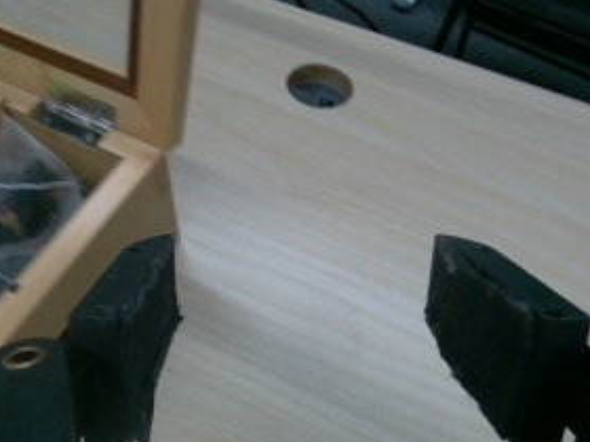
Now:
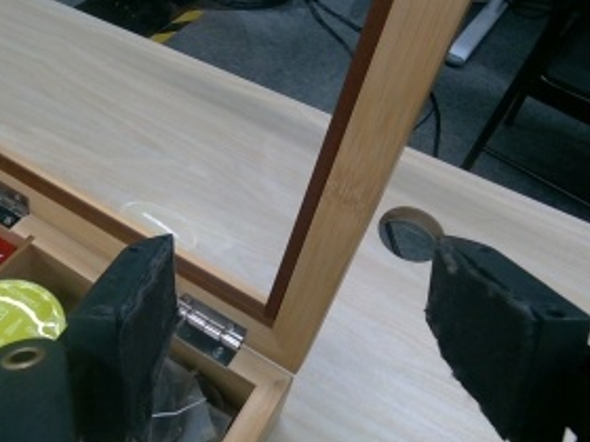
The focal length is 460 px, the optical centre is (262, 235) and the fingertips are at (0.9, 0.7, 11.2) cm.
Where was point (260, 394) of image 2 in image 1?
[128, 165]
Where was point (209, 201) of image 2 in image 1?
out of view
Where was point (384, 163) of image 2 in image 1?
out of view
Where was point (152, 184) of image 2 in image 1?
out of view
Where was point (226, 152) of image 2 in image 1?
out of view
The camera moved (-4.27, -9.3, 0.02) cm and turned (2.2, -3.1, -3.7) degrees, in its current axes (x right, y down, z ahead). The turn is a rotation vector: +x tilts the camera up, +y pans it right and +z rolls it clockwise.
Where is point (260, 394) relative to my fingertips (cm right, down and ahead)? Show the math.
Same point in image 1: (128, 165)
Lens distortion: small
With the camera's turn undone = (128, 165) rotated by (-2.2, 3.1, 3.7) degrees = (159, 176)
Disparity in y = 176 − 394 = -218 px
Pixels from centre = 176 − 235 = -59 px
Depth = (focal length × move down − pixels from centre × move ahead) / disparity = (460 × (-9.3) − (-59) × 0.02) / (-218) = (-4278 − (-1.18)) / (-218) = -4276.82 / (-218) = 19.6 cm
Right of the camera = (x − centre x) × depth / focal length = (260 − 262) × 19.6 / 460 = -0.1 cm
Down from the camera = (y − centre y) × depth / focal length = (394 − 235) × 19.6 / 460 = 6.8 cm
Offset = (right, down, depth) − fingertips = (-0.1, 6.8, 19.6) − (0.9, 0.7, 11.2) = (-1.0, 6.1, 8.4) cm
Between the fingers? no
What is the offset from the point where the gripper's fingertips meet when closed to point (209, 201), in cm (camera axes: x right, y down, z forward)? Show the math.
Same point in image 1: out of view, so can't triangulate
Estimated depth ≈ 19.7 cm
Right of the camera = (x − centre x) × depth / focal length = (209 − 262) × 19.7 / 460 = -2.3 cm
Down from the camera = (y − centre y) × depth / focal length = (201 − 235) × 19.7 / 460 = -1.5 cm
Offset = (right, down, depth) − fingertips = (-2.3, -1.5, 19.7) − (0.9, 0.7, 11.2) = (-3.2, -2.2, 8.5) cm
Between the fingers? no
